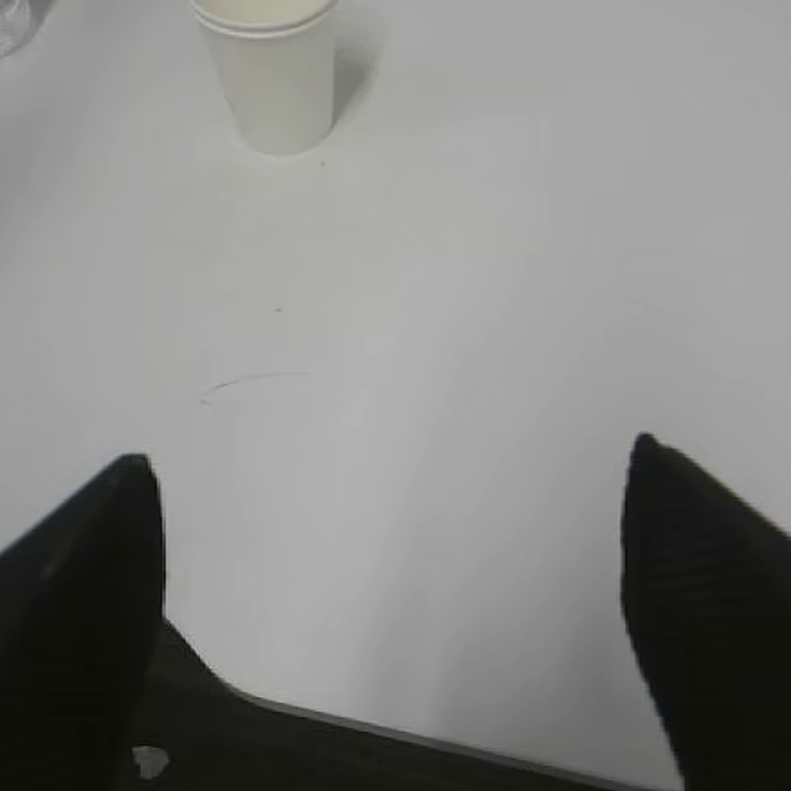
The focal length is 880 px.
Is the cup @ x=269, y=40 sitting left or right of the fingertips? left
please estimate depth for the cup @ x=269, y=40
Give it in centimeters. 39.6 cm
